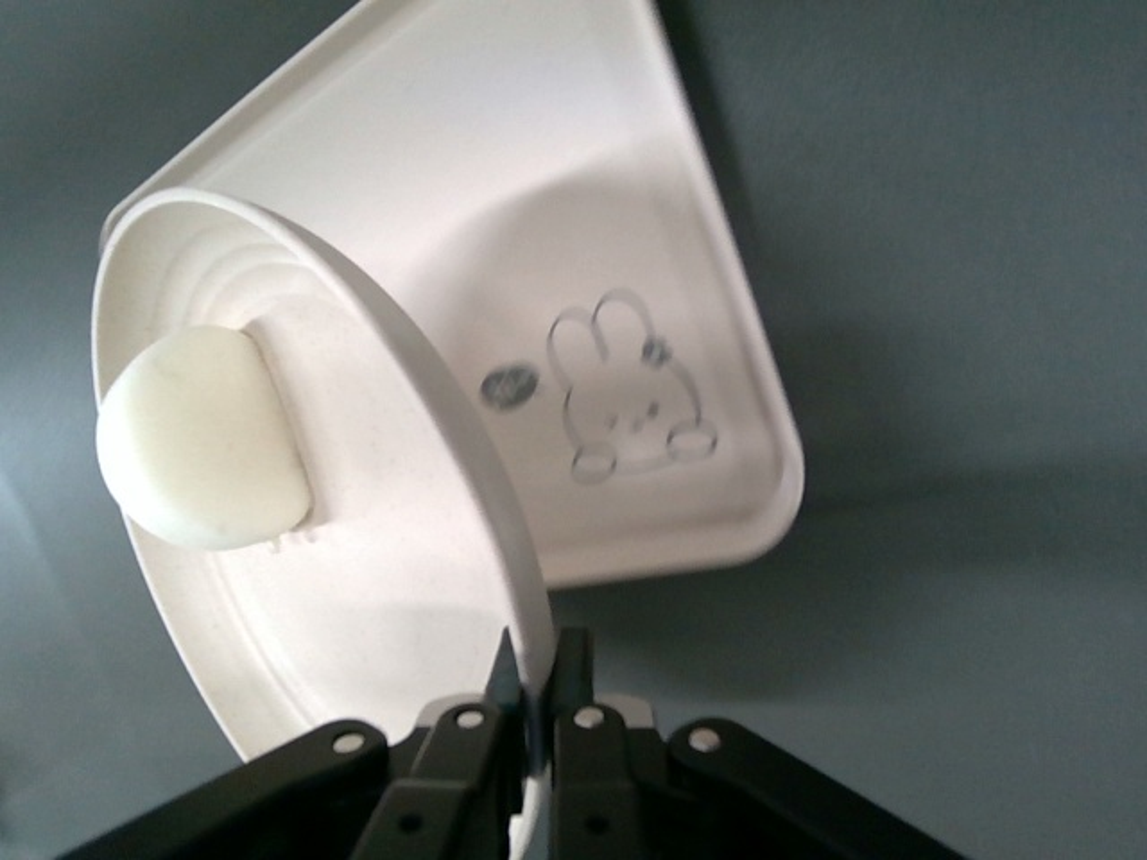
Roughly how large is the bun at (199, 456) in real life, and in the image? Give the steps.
True size ≈ 6.2 cm
Edges: (160, 339), (230, 549)
Apparent size = √((230 − 160)² + (549 − 339)²) = 221 px
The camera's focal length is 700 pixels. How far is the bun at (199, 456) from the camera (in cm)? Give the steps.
Depth = focal length × true size / apparent size = 700 × 6.2 / 221 = 19.6 cm
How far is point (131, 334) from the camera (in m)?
0.210
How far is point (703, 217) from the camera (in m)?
0.216
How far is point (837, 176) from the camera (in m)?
0.198
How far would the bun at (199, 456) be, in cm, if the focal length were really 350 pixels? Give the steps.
Depth = focal length × true size / apparent size = 350 × 6.2 / 221 = 9.8 cm
